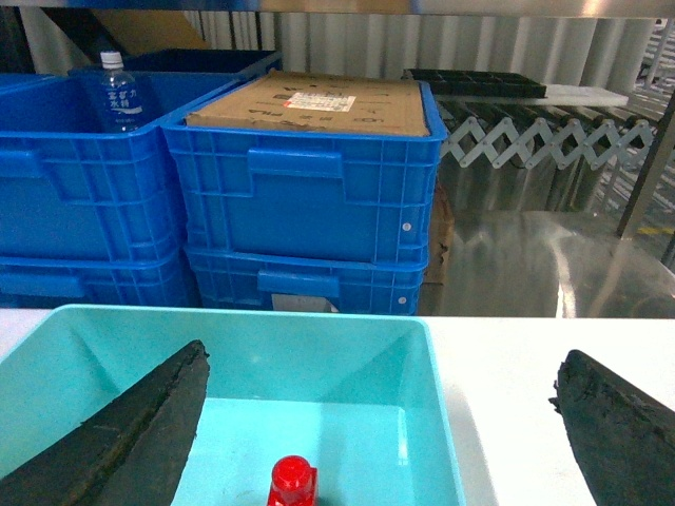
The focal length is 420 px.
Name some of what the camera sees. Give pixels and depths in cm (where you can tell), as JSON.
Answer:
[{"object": "red block", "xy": [292, 483], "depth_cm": 27.3}, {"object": "blue box", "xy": [438, 401], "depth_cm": 28.0}, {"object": "shelf", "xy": [507, 7]}, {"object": "folding conveyor", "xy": [548, 143], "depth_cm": 133.2}]

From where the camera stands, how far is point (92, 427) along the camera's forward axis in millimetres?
71

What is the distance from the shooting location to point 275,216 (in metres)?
0.508

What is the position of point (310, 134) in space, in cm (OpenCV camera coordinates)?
(-3.6, -13.8, 45.1)

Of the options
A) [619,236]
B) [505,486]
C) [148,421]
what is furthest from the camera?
[619,236]

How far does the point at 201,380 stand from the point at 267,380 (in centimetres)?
30.8

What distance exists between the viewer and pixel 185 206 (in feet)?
1.835

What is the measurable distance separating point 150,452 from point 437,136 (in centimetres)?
43.2

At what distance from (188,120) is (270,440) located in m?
0.360

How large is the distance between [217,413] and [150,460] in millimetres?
342

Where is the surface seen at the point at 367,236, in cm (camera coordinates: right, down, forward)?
(2.8, -3.2, 51.0)

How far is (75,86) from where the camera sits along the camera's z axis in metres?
0.771

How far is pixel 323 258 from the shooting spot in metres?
0.533

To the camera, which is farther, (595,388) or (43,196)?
(43,196)

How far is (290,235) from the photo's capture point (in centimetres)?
52.0

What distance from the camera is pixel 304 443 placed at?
1.197 ft

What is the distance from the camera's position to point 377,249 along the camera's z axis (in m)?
0.514
